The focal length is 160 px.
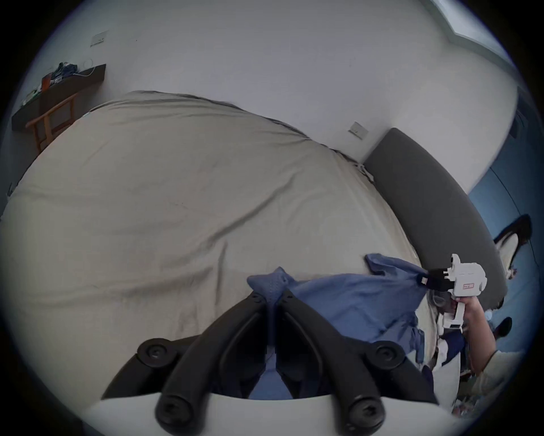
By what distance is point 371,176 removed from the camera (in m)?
1.138

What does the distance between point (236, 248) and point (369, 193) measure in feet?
3.087

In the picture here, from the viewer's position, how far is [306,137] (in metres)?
1.050

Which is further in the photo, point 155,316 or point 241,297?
point 241,297

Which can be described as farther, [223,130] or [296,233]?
[223,130]

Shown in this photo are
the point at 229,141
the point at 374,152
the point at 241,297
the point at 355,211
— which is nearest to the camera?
the point at 241,297

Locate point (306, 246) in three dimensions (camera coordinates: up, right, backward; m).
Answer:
(-0.070, 0.086, -0.393)

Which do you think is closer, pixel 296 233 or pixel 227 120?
pixel 296 233

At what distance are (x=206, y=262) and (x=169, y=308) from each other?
0.104 meters

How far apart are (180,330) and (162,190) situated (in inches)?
11.15

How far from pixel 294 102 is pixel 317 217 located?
0.860 metres

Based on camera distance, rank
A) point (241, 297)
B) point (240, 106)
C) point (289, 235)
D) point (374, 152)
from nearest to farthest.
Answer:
point (241, 297)
point (289, 235)
point (240, 106)
point (374, 152)

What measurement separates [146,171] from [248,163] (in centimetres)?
31.5

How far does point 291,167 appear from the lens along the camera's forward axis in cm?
61.9

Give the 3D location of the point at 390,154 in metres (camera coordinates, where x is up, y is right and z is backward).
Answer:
(0.510, 0.951, -1.000)

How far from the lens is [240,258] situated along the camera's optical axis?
0.299 meters

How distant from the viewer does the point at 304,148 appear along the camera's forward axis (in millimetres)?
848

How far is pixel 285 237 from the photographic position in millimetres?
381

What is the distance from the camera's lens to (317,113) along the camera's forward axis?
94.8 centimetres

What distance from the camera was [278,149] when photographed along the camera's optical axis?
68.4 cm

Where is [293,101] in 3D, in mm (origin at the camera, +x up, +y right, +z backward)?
(770, 138, -873)

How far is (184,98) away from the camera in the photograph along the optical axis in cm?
69.9

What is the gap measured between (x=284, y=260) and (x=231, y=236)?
0.124 meters
